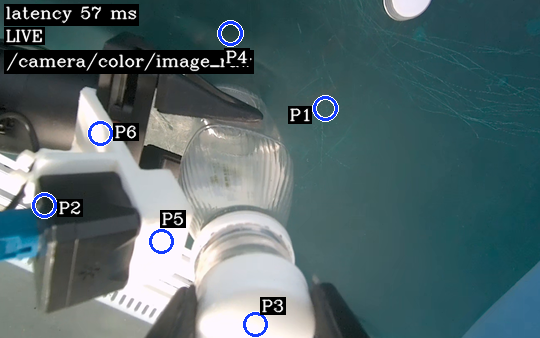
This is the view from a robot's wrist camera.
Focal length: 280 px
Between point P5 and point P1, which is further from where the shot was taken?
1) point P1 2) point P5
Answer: 1) point P1
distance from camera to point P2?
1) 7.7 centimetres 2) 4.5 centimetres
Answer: 1) 7.7 centimetres
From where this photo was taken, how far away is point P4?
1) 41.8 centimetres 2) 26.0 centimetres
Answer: 2) 26.0 centimetres
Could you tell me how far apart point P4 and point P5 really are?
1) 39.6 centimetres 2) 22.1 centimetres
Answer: 2) 22.1 centimetres
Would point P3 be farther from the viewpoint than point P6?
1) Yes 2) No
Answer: 2) No
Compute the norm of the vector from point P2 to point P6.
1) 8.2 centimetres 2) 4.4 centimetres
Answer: 2) 4.4 centimetres
